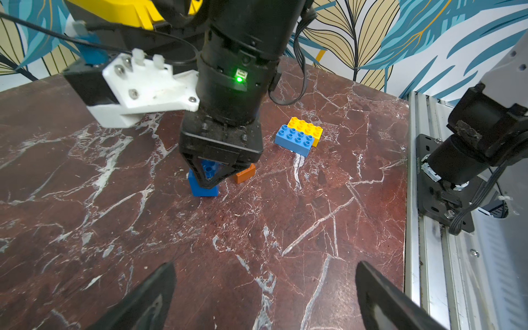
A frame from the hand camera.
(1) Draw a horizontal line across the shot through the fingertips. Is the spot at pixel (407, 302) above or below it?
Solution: below
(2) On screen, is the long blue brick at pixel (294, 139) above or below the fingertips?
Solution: above
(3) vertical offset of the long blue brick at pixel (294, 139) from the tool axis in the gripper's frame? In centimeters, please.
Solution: down by 2.5
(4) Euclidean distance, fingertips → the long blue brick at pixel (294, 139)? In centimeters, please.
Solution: 25.3
